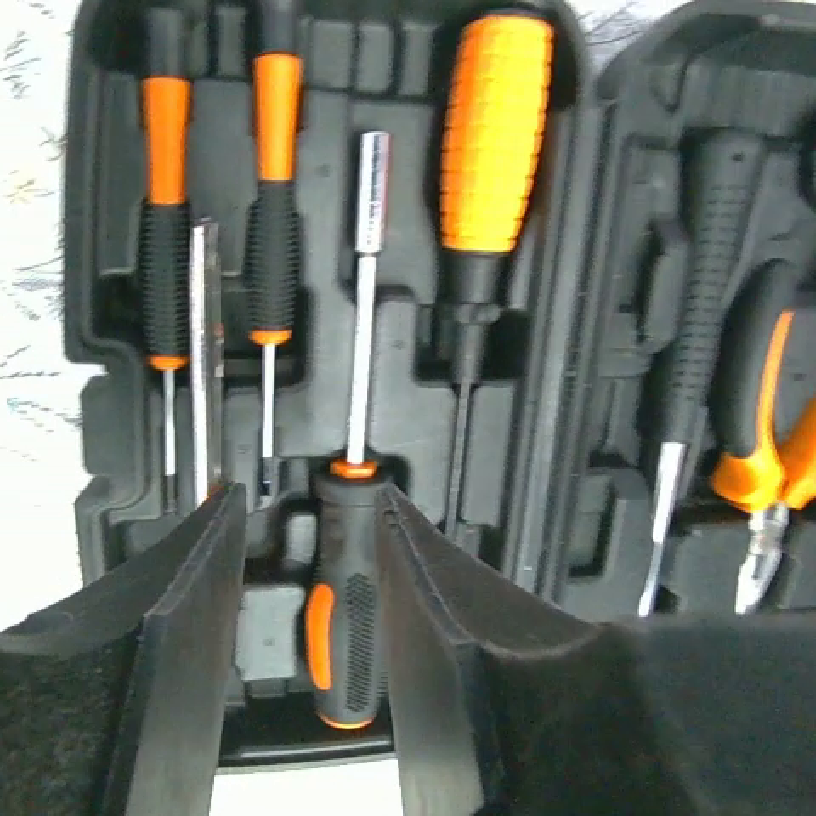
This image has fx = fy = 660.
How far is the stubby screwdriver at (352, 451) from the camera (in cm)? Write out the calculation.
Physical span: about 19.4 cm
Opposite edges: (341, 728), (365, 135)
Span in pixels = sqrt((365 - 341)^2 + (728 - 135)^2) = 593 px
Distance from the camera = focal length * physical span / span in pixels = 660 * 19.4 / 593 = 21.6 cm
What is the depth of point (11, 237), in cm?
19.8
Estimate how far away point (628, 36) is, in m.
0.21
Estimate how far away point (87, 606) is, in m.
0.08
